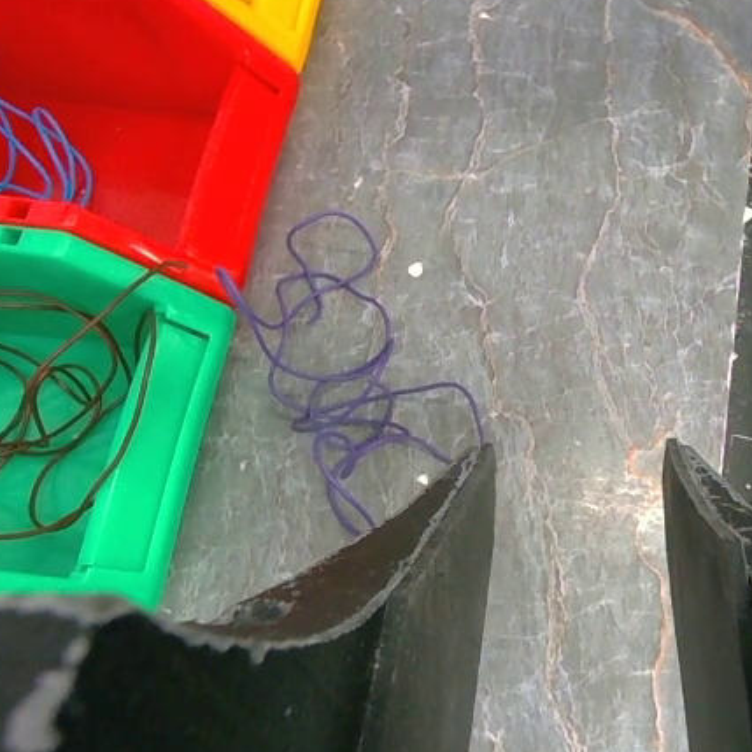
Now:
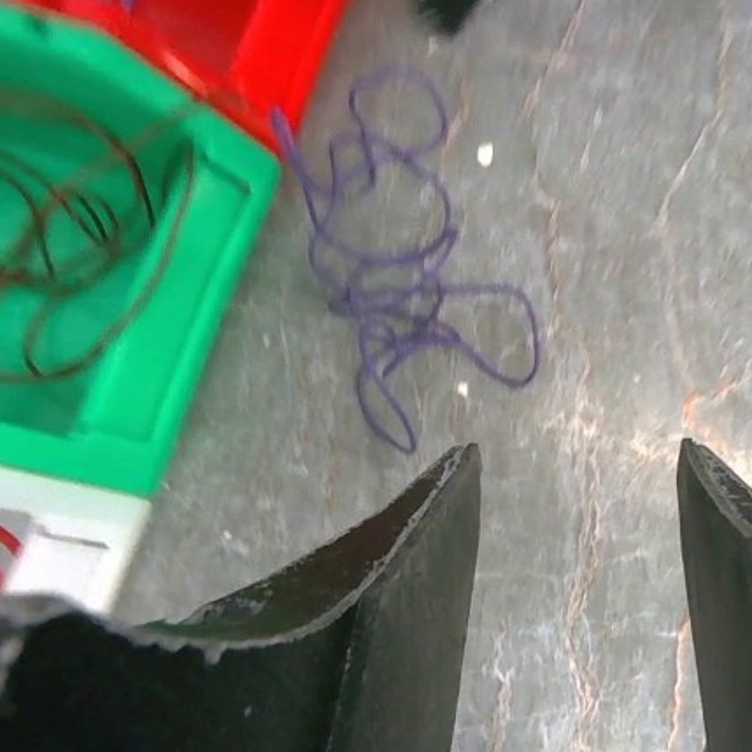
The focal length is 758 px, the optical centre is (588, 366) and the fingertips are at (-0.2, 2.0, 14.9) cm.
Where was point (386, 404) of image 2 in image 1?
[356, 505]
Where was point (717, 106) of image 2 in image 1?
[616, 190]
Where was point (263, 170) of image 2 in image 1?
[218, 319]
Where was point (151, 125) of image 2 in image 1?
[117, 299]
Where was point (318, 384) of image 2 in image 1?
[293, 497]
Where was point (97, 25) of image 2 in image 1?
[62, 226]
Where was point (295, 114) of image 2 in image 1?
[241, 267]
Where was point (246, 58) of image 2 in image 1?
[192, 228]
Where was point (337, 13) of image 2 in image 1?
[267, 175]
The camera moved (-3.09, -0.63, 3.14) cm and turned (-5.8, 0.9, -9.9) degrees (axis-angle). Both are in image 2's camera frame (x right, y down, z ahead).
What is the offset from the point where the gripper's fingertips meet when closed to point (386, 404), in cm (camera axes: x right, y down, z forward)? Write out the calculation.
Same point in image 1: (356, 505)
Lens distortion: small
Without the rotation = (356, 505) rotated by (5.8, -0.9, 9.9) degrees = (332, 385)
Disparity in x = 332 − 386 = -54 px
Pixels from centre = 332 − 588 = -256 px
Depth = (focal length × move right − pixels from centre × move ahead) / disparity = (758 × (-3.09) − (-256) × 3.14) / (-54) = (-2342.22 − (-803.84)) / (-54) = -1538.38 / (-54) = 28.5 cm
Right of the camera = (x − centre x) × depth / focal length = (386 − 588) × 28.5 / 758 = -7.6 cm
Down from the camera = (y − centre y) × depth / focal length = (404 − 366) × 28.5 / 758 = 1.4 cm
From the fingertips = (right, down, depth) − fingertips = (-7.6, 1.4, 28.5) − (-0.2, 2.0, 14.9) = (-7.4, -0.6, 13.6) cm
Would the fingertips close on that exact spot? no
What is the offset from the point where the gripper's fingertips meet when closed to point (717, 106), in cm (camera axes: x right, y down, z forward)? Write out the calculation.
Same point in image 1: (616, 190)
Lens distortion: small
Without the rotation = (616, 190) rotated by (5.8, -0.9, 9.9) degrees = (642, 114)
Disparity in x = 642 − 717 = -75 px
Pixels from centre = 642 − 588 = 54 px
Depth = (focal length × move right − pixels from centre × move ahead) / disparity = (758 × (-3.09) − 54 × 3.14) / (-75) = (-2342.22 − 169.56) / (-75) = -2511.78 / (-75) = 33.5 cm
Right of the camera = (x − centre x) × depth / focal length = (717 − 588) × 33.5 / 758 = 5.7 cm
Down from the camera = (y − centre y) × depth / focal length = (106 − 366) × 33.5 / 758 = -11.5 cm
From the fingertips = (right, down, depth) − fingertips = (5.7, -11.5, 33.5) − (-0.2, 2.0, 14.9) = (5.9, -13.5, 18.6) cm
Would the fingertips close on that exact spot? no
